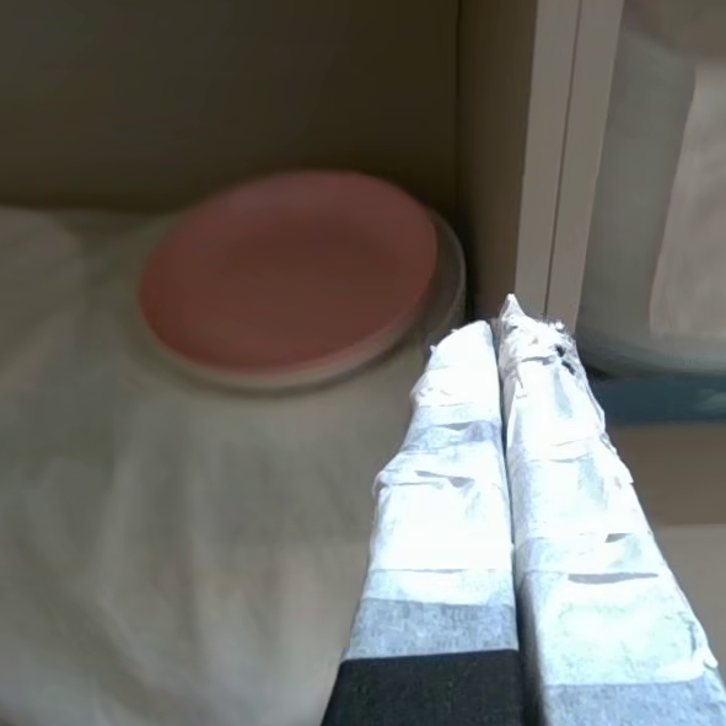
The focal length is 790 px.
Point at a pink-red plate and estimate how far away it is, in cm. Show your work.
Position in the image: (289, 273)
Opposite edges: (139, 298), (434, 262)
Size in pixels = √((434 - 139)² + (298 - 262)²) = 297 px
True size ≈ 18.6 cm
Depth = focal length · true size / size in pixels = 790 · 18.6 / 297 = 49.5 cm
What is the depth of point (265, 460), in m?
0.451
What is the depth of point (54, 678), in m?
0.513
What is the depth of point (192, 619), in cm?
48.2
